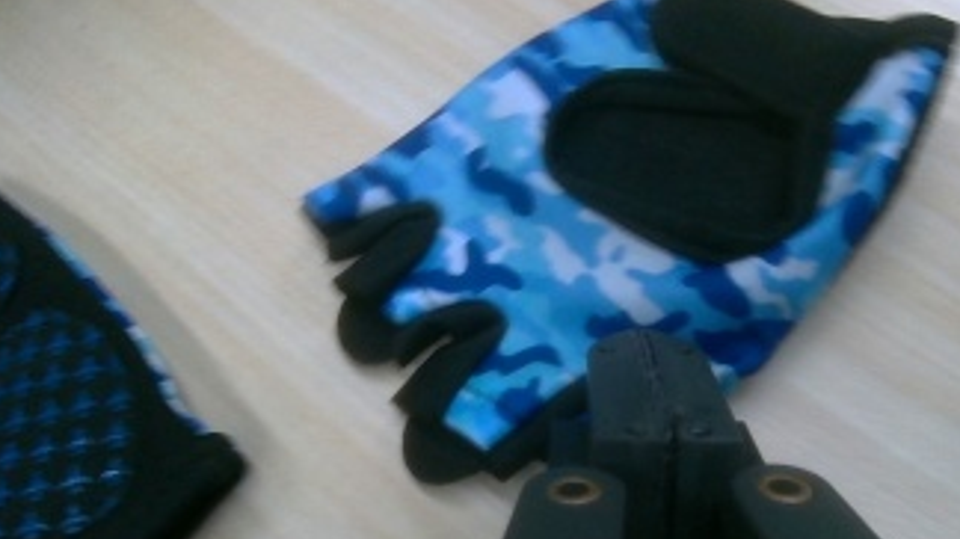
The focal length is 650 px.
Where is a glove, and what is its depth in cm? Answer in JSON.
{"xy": [644, 185], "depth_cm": 11.4}
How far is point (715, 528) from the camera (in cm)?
7.6
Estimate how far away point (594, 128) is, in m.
0.123
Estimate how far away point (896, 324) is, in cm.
12.4
